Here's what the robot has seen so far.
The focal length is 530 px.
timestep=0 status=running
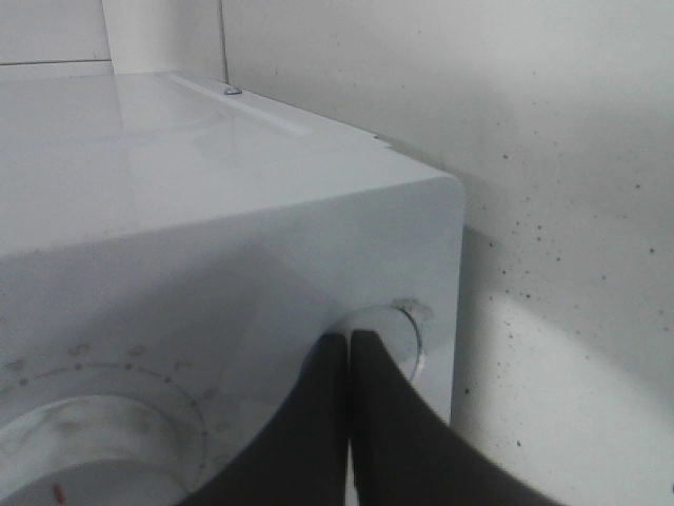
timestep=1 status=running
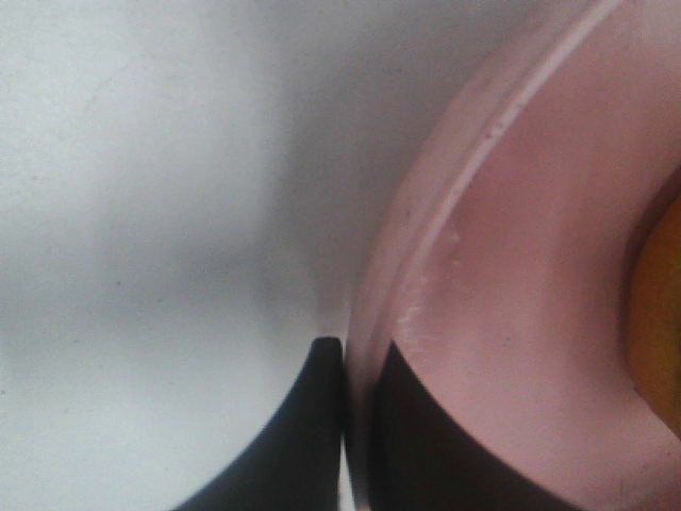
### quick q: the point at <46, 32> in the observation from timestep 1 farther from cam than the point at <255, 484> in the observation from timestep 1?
yes

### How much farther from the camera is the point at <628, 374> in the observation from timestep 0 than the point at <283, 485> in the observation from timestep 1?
45 mm

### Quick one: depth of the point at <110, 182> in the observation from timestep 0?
roughly 116 mm

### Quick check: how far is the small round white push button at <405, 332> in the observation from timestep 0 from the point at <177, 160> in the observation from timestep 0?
roughly 71 mm

